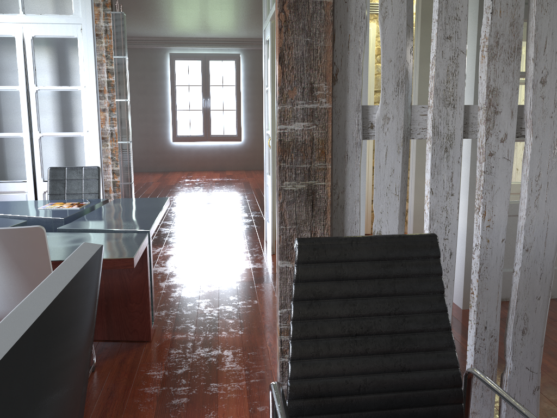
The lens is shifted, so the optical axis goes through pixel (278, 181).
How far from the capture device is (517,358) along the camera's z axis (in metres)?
1.85

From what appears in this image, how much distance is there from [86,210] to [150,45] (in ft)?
25.9

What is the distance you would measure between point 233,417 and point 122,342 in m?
1.04

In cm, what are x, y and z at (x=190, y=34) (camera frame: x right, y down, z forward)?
(-187, -313, 1020)

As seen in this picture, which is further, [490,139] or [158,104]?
[158,104]

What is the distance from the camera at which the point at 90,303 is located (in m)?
0.53

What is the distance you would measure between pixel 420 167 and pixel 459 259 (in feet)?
3.30

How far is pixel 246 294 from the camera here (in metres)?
3.67

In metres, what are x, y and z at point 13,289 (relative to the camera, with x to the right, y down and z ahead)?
(-1.12, 0.46, 2.04)

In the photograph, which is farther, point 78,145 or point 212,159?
point 212,159

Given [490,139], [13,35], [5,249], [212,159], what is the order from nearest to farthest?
[490,139]
[5,249]
[13,35]
[212,159]

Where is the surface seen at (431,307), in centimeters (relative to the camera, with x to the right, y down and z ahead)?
(44, 36, 138)

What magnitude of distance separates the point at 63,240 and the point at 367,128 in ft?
6.28

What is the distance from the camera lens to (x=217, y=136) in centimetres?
1111

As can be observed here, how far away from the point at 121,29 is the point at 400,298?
3.97 m

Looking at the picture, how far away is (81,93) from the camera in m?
4.54

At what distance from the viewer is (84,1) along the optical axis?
4410mm

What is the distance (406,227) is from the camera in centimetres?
546

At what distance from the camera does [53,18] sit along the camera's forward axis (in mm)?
4400

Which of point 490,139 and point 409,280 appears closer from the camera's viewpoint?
point 409,280

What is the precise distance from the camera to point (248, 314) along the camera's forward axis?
10.8 ft

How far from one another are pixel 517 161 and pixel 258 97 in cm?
680

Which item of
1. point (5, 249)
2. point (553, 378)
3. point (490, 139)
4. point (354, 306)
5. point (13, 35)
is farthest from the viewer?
point (13, 35)
